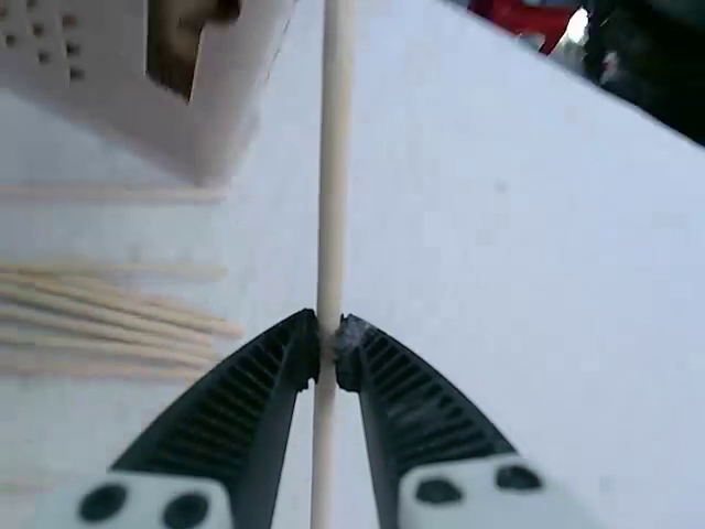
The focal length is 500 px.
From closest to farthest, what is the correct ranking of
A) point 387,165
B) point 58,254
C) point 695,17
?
point 58,254 < point 387,165 < point 695,17

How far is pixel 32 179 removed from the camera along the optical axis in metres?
0.272

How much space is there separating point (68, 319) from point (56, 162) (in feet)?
0.299

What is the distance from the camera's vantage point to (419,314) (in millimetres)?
326

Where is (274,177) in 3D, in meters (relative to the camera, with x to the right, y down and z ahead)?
(-0.047, -0.052, 0.325)

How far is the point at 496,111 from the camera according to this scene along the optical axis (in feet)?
1.418

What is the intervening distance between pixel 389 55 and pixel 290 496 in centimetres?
33.3

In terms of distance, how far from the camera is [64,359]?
24.4 cm

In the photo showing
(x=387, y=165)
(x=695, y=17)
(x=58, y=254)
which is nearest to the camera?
(x=58, y=254)

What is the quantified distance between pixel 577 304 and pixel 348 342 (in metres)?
0.309

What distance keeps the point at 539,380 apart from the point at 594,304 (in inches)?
3.50

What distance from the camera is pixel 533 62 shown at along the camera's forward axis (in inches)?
18.95

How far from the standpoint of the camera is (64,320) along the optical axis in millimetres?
250

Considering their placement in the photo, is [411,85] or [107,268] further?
[411,85]

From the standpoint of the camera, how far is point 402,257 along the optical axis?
338mm

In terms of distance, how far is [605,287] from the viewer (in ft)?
1.303

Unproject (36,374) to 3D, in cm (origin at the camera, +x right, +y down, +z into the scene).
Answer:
(-14.7, 5.5, 23.7)

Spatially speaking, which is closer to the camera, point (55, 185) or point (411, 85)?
point (55, 185)

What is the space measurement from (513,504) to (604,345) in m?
0.343

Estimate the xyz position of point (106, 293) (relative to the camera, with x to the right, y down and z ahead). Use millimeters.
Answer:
(-125, 19, 261)

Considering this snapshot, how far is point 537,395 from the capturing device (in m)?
0.335

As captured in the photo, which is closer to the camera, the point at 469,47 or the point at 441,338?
the point at 441,338

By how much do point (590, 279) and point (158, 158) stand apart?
32.8 centimetres
